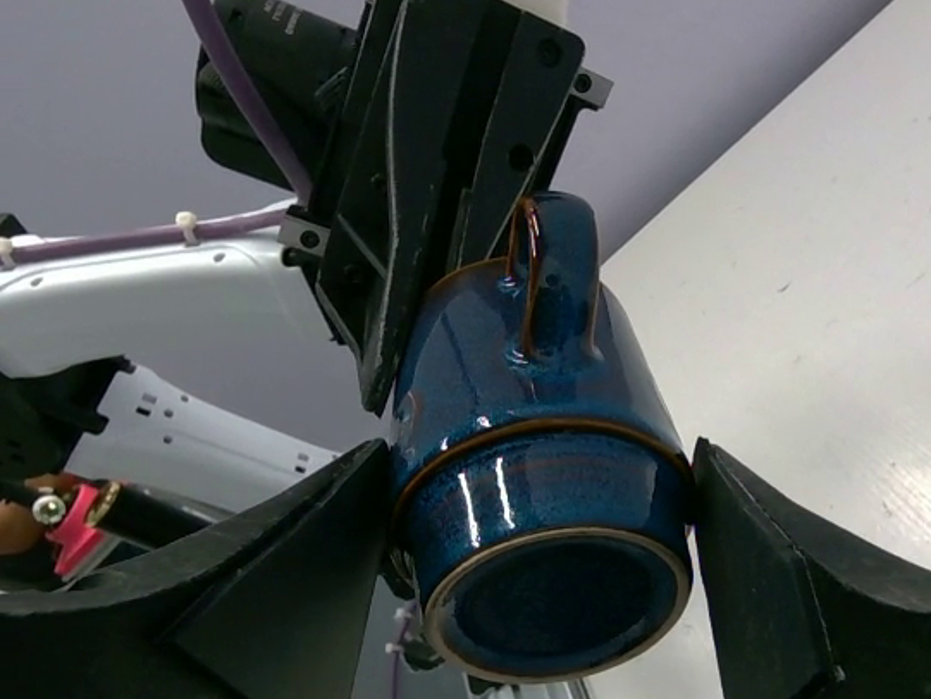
Tip to tip, the dark mug measures about 9.4 cm.
The real width of the dark mug is roughly 5.5 cm.
